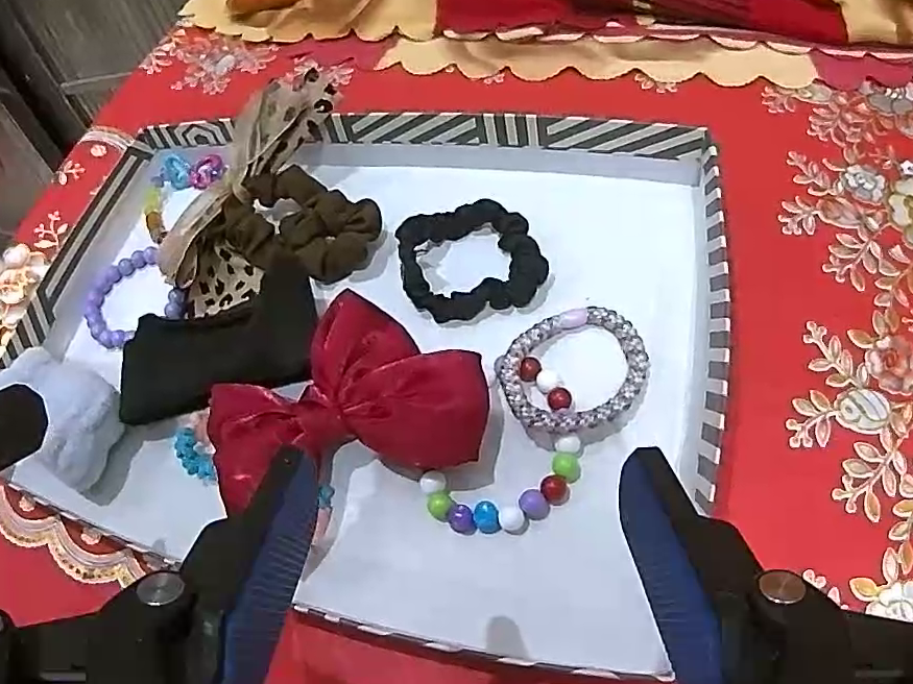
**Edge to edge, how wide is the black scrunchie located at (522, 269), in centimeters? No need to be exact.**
Looks like 6 cm.

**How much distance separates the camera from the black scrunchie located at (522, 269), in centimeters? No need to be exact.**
Depth: 27 cm.

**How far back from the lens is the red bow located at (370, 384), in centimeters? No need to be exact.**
The camera is 24 cm from the red bow located at (370, 384).

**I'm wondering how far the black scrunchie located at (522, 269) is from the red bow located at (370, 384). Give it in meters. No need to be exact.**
Approximately 0.08 m.

